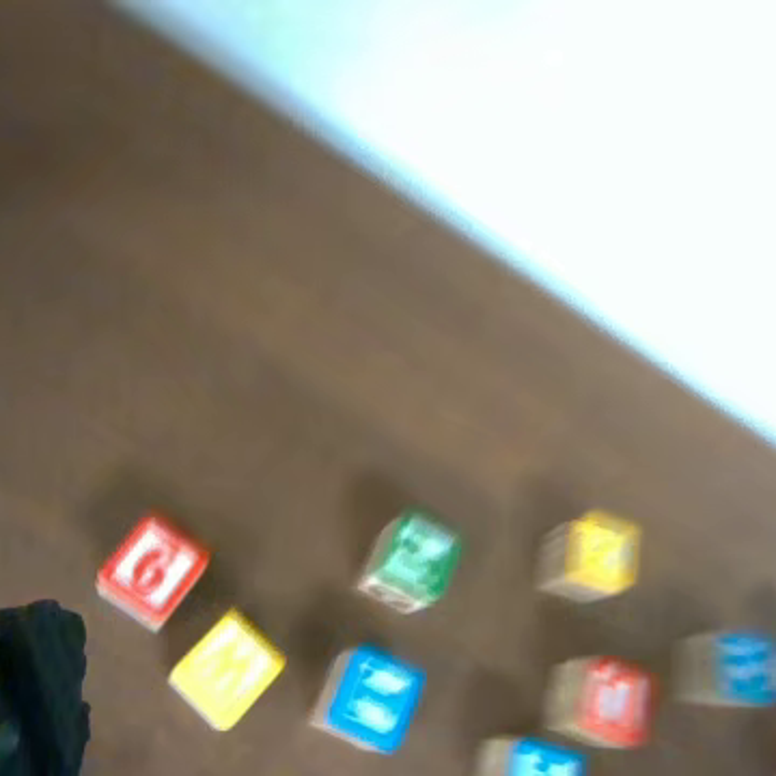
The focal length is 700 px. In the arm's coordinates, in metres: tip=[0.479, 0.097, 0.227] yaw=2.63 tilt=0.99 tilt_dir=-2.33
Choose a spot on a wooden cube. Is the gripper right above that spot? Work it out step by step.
Wooden cube: pixel (602, 686)
Going straight down, the gripper lands at: (238, 714)
Offset right in the picture ≈ 0.161 m
Offset up in the picture ≈ 0.016 m
Picture right, in the arm's axes = (cos(yaw), sin(yaw)) = (cos(2.63), sin(2.63)) = (-0.872, 0.490)
Picture up, in the arm's axes = (-sin(yaw), cos(yaw)) = (-0.490, -0.872)
Move = offset right · picture right + offset up · picture up = 0.161 · (-0.872, 0.490) + 0.016 · (-0.490, -0.872) = (-0.148, 0.065) m
Target = tip + move = (0.479, 0.097) + (-0.148, 0.065) = (0.331, 0.162) m
Length of the move = √((-0.148)² + 0.065²) = 0.162 m
Lined up (within 0.02 m)? 0.162 ≥ 0.02, so no
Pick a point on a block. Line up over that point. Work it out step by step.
Block: pixel (223, 675)
Going straight down, the gripper lands at: (238, 714)
Offset right in the picture ≈ -0.007 m
Offset up in the picture ≈ 0.013 m
Picture right, in the arm's axes = (cos(yaw), sin(yaw)) = (cos(2.63), sin(2.63)) = (-0.872, 0.490)
Picture up, in the arm's axes = (-sin(yaw), cos(yaw)) = (-0.490, -0.872)
Move = offset right · picture right + offset up · picture up = -0.007 · (-0.872, 0.490) + 0.013 · (-0.490, -0.872) = (0.000, -0.015) m
Target = tip + move = (0.479, 0.097) + (0.000, -0.015) = (0.479, 0.082) m
Length of the move = √(0.000² + (-0.015)²) = 0.015 m
Lined up before the move (within 0.02 m)? 0.015 < 0.02, so yes
